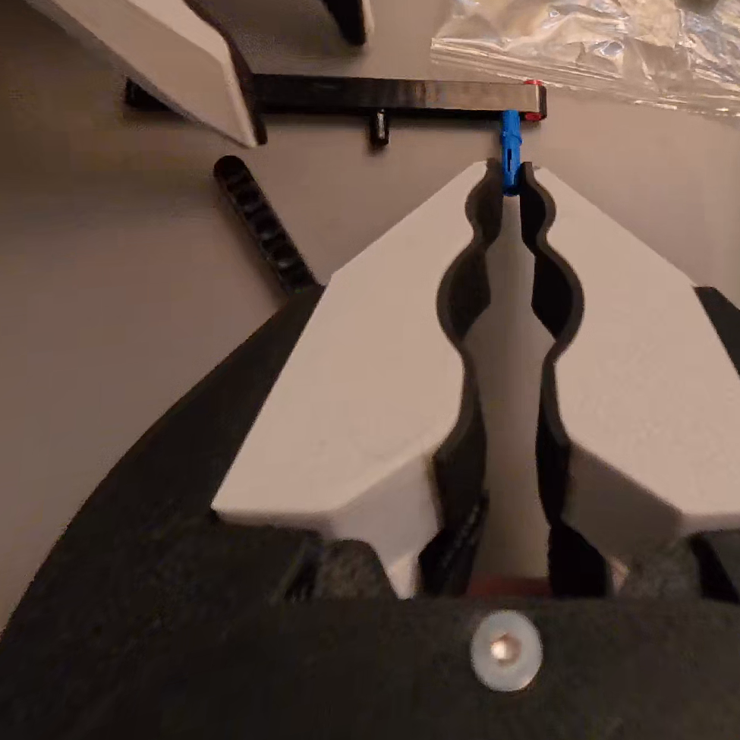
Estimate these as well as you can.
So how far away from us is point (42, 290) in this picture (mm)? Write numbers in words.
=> one hundred sixty-two millimetres
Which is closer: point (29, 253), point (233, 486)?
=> point (233, 486)
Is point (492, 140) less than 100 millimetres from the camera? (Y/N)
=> N
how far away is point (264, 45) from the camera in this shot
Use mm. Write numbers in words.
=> one hundred fifty-five millimetres
